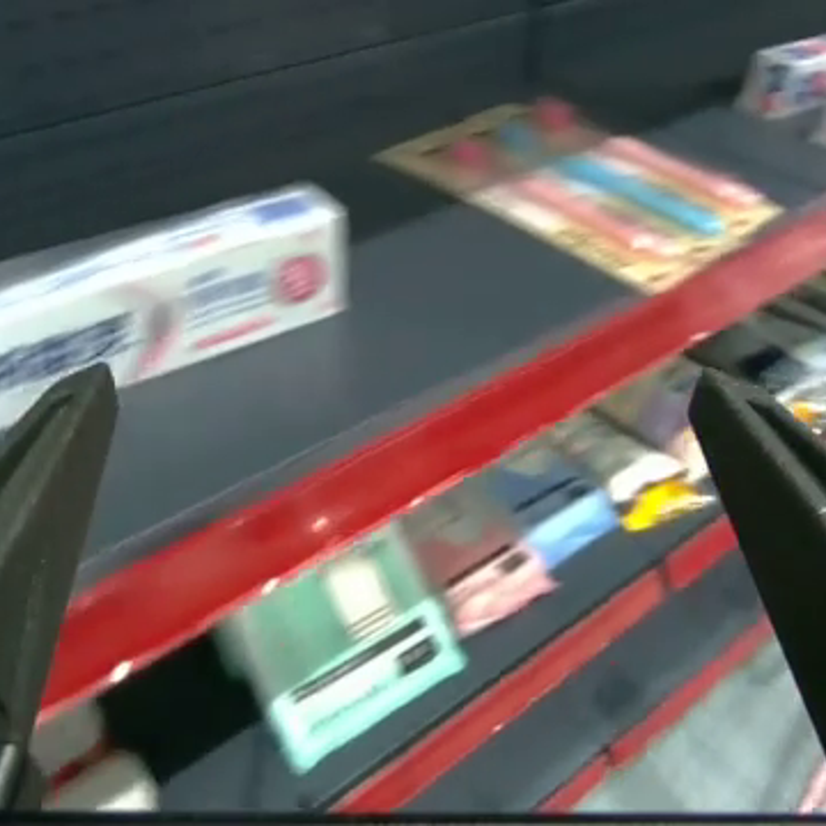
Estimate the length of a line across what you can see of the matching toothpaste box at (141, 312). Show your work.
Real span ≈ 7.2 cm
Endpoints: (113, 231), (163, 374)
Span in pixels = √((163 - 113)² + (374 - 231)²) = 151 px
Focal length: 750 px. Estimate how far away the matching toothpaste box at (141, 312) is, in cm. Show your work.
Depth = focal length × real span / span in pixels = 750 × 7.2 / 151 = 35.8 cm
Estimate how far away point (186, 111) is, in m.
0.54
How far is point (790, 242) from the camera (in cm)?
47.1
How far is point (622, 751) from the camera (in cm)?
106.2
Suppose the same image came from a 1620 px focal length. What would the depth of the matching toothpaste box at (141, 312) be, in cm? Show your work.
Depth = focal length × real span / span in pixels = 1620 × 7.2 / 151 = 77.2 cm
